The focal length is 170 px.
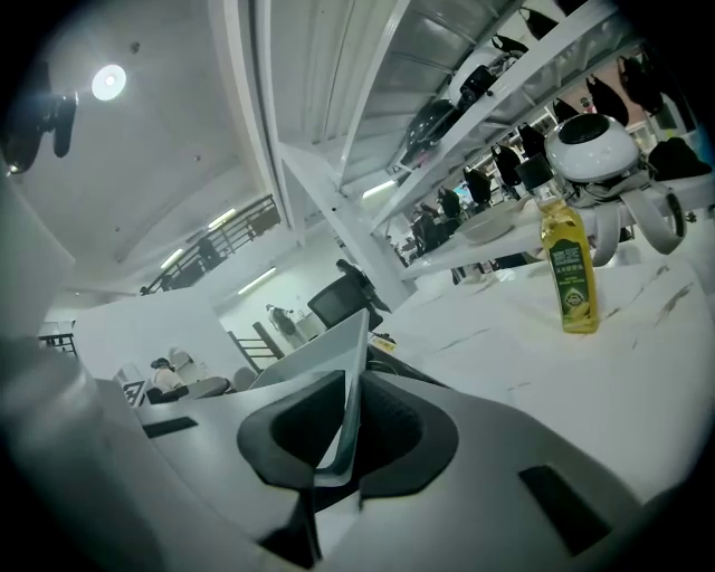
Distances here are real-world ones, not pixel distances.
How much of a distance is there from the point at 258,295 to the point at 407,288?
425.0 centimetres

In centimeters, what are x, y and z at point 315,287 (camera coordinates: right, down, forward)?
(-115.7, 6.8, 479.8)

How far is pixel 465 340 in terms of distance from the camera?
0.270 meters

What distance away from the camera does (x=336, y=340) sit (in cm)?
22.4

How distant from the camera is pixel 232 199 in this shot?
177.27 inches

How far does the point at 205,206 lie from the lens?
4.112m

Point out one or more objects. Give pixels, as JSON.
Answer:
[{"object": "oil bottle", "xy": [573, 274]}]

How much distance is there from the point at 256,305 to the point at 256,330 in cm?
111.4

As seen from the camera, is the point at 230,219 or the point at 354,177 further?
the point at 230,219

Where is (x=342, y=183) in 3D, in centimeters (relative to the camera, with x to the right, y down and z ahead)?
(-10.3, -78.4, 118.9)

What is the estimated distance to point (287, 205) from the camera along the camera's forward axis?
2559 mm

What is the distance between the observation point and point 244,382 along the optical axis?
1.710 meters

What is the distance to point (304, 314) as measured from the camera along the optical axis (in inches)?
181.22

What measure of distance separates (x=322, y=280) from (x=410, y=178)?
4400mm

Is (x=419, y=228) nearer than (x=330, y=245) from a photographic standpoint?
Yes

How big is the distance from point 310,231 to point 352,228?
3208 millimetres

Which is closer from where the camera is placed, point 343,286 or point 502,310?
point 502,310

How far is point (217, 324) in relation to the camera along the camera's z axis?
1905 millimetres
